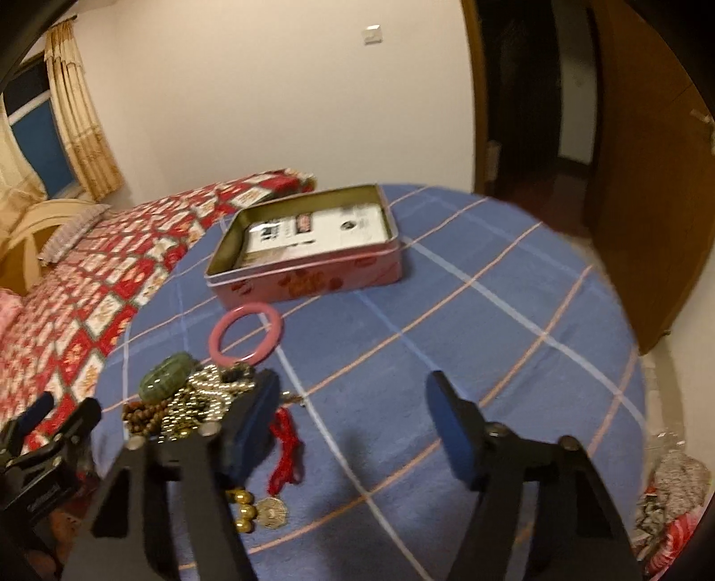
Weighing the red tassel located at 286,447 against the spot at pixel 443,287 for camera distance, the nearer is the red tassel located at 286,447.
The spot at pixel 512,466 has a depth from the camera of 57mm.
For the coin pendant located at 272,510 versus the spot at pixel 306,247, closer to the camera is the coin pendant located at 272,510.
